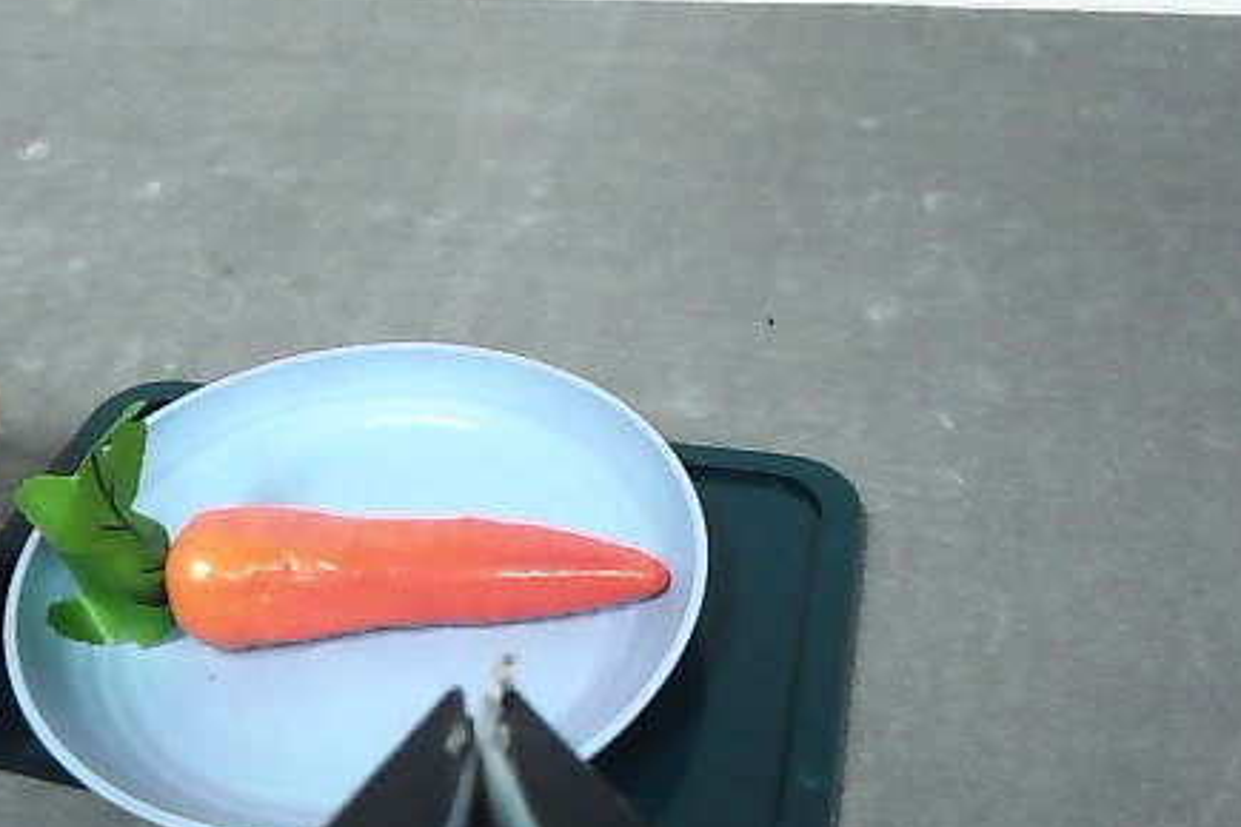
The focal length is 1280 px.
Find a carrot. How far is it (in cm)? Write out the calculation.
Pixel: (258, 577)
Endpoints: (166, 576), (668, 576)
Apparent span = 668 − 166 = 502 px
Actual span ≈ 14.0 cm
Depth = focal length × actual span ÷ apparent span = 1280 × 14.0 ÷ 502 = 35.7 cm
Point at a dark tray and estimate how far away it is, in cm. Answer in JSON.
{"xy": [726, 762], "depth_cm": 33.9}
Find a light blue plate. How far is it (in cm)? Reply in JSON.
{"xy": [238, 748], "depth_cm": 35.0}
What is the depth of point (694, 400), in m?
0.458
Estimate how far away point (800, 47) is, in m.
0.660
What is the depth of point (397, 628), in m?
0.376
